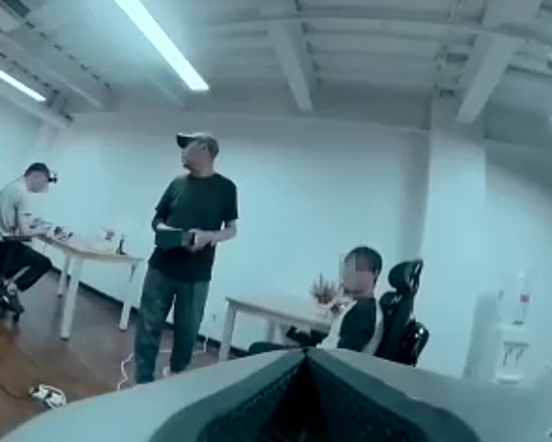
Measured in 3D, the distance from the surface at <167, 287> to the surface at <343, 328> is 0.97 metres.
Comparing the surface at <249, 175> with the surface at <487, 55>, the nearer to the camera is the surface at <487, 55>.
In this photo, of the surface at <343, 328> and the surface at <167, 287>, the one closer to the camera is the surface at <343, 328>.
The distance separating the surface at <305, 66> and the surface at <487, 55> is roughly 1.41 metres.
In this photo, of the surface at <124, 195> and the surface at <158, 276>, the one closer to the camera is the surface at <158, 276>.
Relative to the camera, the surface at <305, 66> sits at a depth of 2.19 metres.
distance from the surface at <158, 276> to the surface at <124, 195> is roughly 2.21 metres
